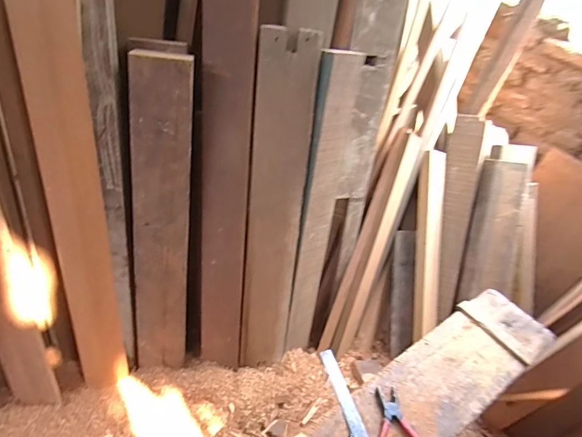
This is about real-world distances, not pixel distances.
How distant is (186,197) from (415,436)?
69.1cm

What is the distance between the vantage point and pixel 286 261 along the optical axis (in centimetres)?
106.8

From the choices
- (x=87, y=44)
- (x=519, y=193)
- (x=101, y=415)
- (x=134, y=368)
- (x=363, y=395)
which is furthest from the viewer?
(x=519, y=193)

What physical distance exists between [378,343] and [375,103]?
88.6 centimetres

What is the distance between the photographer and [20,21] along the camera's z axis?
0.647 m

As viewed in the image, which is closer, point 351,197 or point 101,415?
point 101,415

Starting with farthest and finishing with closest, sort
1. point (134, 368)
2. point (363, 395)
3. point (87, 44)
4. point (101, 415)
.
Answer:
1. point (134, 368)
2. point (101, 415)
3. point (363, 395)
4. point (87, 44)

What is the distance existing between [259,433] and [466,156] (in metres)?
1.084

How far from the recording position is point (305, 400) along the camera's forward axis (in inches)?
46.92

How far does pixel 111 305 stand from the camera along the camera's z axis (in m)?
0.948

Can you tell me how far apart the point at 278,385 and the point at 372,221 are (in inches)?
22.34

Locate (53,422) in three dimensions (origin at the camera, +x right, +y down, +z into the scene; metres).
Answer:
(-0.548, 0.470, 0.907)

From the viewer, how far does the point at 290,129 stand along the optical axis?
94.7 centimetres

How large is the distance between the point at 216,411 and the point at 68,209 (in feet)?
2.095

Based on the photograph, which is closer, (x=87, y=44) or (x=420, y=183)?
(x=87, y=44)

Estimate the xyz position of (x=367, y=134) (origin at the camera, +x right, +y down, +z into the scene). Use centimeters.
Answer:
(21.0, -23.2, 111.0)

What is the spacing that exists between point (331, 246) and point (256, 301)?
0.327 metres

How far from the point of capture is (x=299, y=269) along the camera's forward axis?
112.7cm

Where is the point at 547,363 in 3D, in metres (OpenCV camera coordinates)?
(0.761, 0.432, 1.231)

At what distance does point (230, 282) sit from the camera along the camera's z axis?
1.063m

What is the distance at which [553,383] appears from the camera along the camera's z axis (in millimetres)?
1218

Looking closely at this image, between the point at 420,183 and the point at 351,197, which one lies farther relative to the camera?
the point at 420,183

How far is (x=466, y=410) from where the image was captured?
33.50 inches
